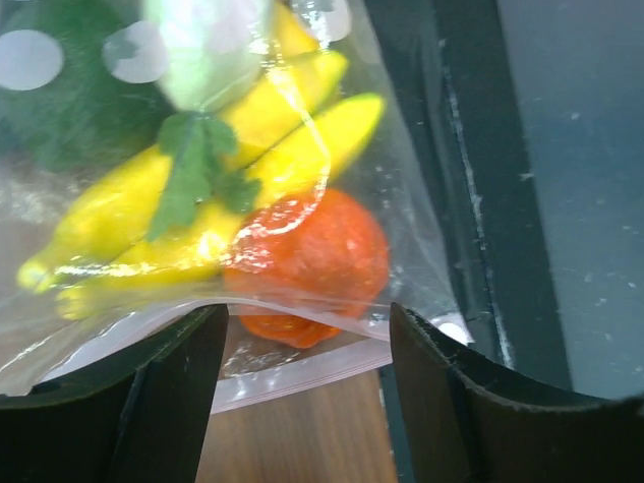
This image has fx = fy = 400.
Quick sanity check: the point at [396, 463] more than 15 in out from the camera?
No
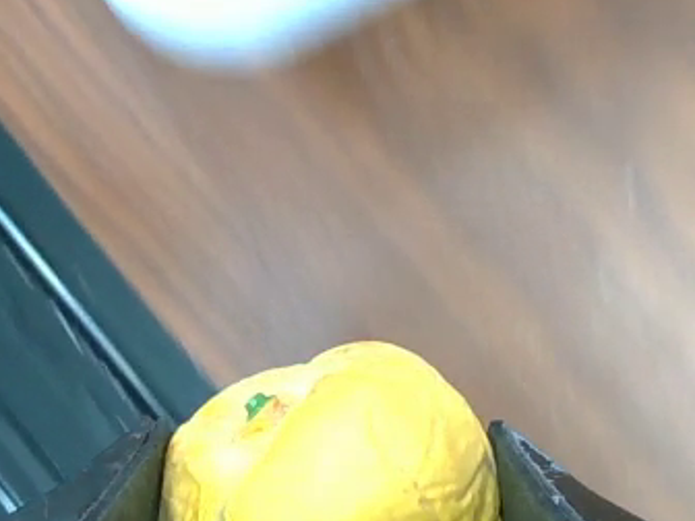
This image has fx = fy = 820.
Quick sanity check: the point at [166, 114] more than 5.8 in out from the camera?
Yes
